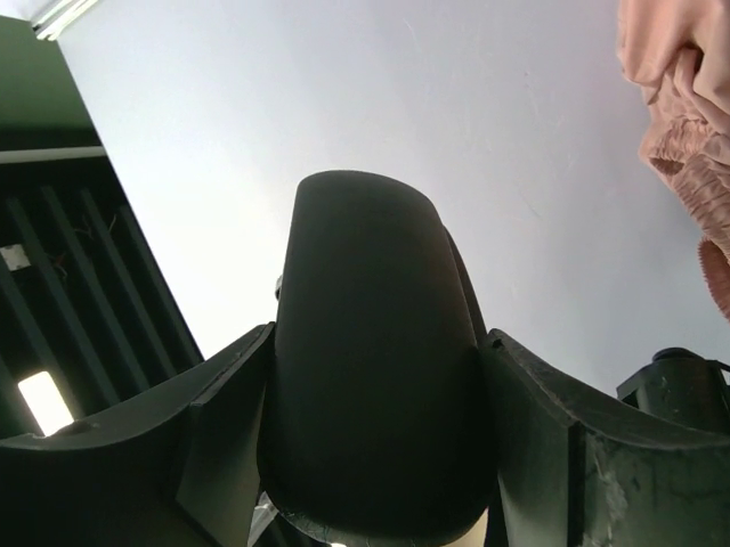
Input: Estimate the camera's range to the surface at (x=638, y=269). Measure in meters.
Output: 0.669 m.
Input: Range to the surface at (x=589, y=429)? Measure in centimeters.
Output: Somewhere near 7.2 cm.
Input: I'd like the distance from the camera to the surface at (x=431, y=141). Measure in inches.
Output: It's roughly 28.2 in from the lens.
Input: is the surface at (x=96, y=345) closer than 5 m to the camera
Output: yes
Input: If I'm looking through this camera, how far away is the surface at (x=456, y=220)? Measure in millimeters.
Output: The camera is 739 mm from the surface at (x=456, y=220).
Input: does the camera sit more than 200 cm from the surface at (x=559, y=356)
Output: no
